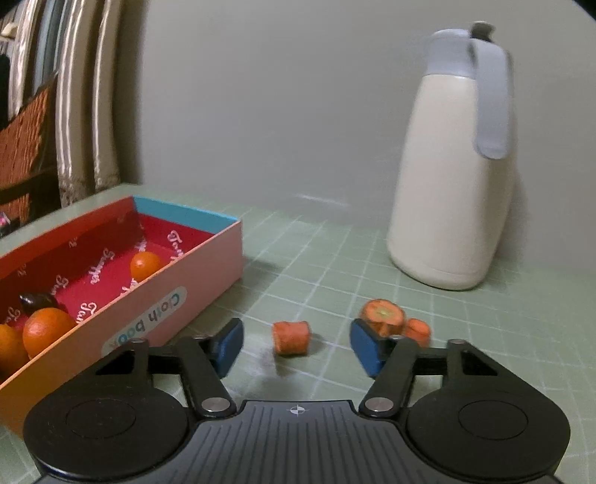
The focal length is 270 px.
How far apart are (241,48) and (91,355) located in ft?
1.632

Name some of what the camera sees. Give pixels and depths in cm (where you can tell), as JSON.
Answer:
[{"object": "grey lid", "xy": [448, 54], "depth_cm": 17.5}, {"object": "red-lined cardboard box", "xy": [179, 302], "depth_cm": 18.3}, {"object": "dark chestnut", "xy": [37, 301]}]

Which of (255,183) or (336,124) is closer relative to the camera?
(336,124)

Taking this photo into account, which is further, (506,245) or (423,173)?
(506,245)

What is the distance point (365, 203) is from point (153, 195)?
392mm

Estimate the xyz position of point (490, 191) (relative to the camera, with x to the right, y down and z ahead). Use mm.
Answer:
(176, -59, 201)

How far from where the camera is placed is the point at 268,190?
475 mm

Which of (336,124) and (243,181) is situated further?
(243,181)

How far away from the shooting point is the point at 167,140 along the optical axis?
52.3 cm

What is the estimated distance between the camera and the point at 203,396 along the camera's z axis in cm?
6.0

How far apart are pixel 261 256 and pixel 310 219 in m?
0.137

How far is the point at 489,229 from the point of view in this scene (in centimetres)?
22.1

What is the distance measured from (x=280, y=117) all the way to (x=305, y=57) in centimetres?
11.1

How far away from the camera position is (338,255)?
1.046ft

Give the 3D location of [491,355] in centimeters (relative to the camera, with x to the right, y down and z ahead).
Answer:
(16.2, 8.2, 17.7)

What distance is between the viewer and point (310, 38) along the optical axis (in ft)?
1.097

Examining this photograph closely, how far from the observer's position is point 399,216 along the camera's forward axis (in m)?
0.280

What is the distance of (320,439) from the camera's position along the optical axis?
4.7 cm
